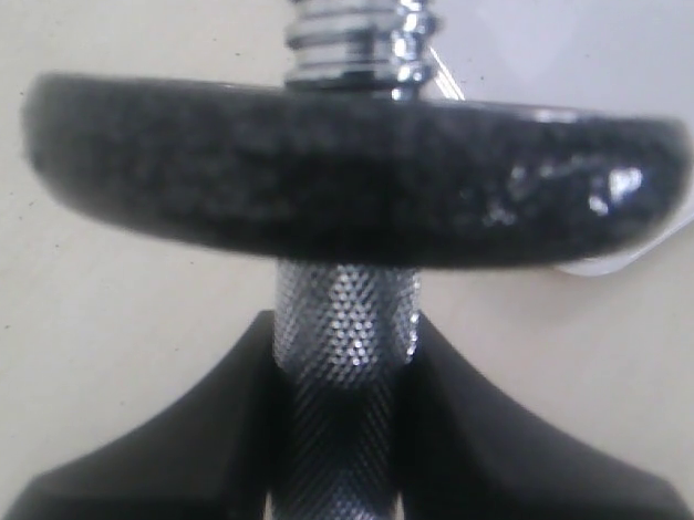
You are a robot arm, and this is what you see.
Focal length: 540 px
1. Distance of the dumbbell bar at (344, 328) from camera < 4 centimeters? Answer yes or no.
No.
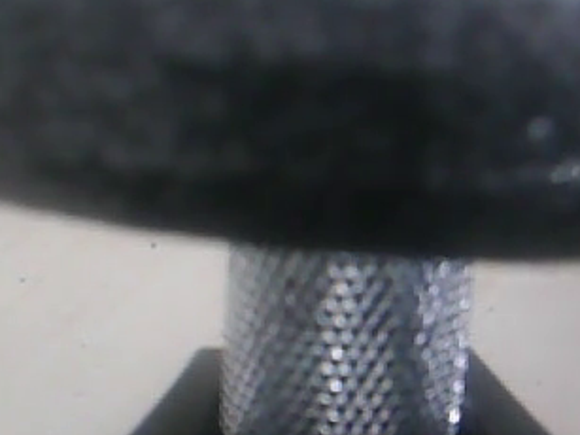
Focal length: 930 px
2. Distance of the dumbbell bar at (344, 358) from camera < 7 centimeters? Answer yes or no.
No.
